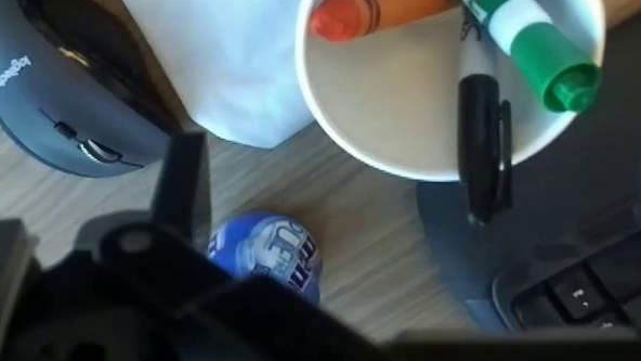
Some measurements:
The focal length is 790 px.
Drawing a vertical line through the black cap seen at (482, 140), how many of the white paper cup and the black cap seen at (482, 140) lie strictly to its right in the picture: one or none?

None.

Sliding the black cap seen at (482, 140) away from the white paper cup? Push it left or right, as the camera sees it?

Right.

